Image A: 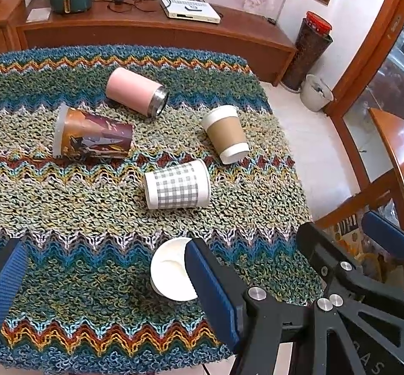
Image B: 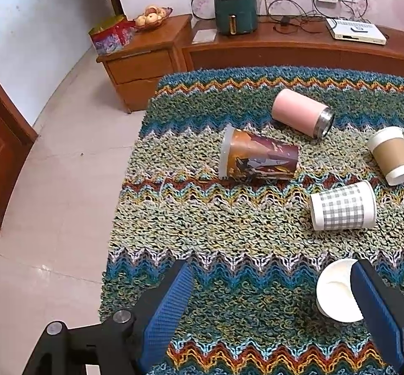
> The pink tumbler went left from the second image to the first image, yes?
yes
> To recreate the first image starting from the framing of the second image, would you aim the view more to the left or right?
right
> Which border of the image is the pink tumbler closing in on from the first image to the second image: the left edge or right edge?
right edge
